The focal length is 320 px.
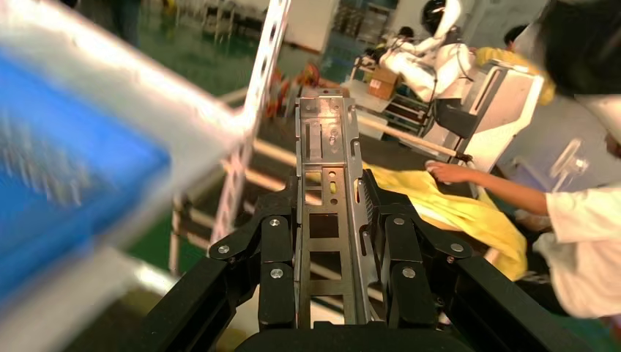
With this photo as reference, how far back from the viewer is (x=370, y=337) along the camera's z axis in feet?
0.225

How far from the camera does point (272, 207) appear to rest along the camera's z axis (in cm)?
13.2

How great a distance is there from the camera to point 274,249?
106mm

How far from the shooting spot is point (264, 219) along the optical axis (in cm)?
12.2

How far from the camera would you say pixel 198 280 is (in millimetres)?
94

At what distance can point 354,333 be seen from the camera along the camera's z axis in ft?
0.228

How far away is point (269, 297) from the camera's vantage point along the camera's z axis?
0.288 ft

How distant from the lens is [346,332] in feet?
0.229

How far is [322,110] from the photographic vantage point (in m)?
0.189
